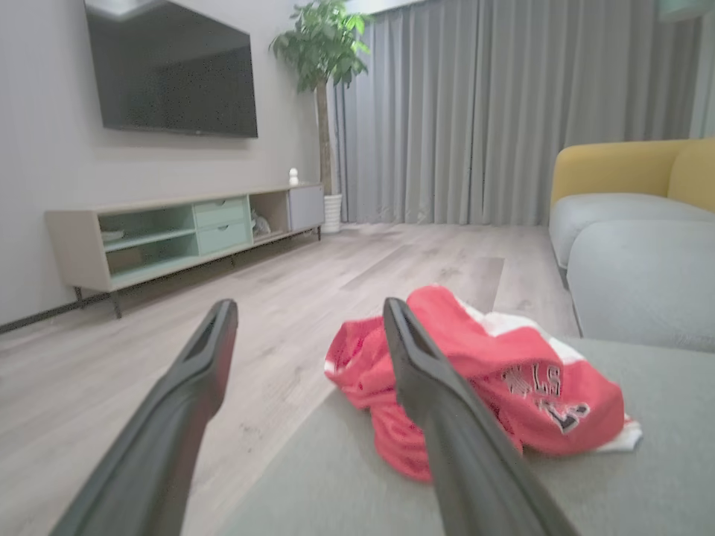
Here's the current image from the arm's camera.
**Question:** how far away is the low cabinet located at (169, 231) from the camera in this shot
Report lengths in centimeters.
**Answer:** 187.0 centimeters.

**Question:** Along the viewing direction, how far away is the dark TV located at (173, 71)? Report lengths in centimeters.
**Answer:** 201.5 centimeters.

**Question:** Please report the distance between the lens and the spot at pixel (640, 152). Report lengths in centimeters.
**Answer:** 248.0 centimeters.

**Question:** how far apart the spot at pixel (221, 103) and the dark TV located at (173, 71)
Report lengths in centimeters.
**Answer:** 41.3 centimeters.

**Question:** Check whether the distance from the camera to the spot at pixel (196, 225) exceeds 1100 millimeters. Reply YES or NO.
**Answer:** YES.

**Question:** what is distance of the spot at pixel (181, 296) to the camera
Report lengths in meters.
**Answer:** 1.867 meters.

